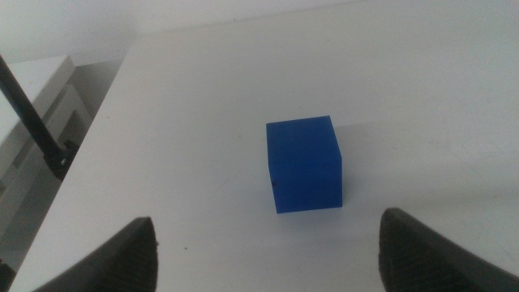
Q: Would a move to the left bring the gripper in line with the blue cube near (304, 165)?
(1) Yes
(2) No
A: (2)
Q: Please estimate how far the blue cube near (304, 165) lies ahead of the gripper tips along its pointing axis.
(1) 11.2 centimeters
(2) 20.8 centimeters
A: (1)
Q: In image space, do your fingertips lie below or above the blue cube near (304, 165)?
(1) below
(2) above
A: (1)
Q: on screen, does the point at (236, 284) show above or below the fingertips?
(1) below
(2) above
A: (1)
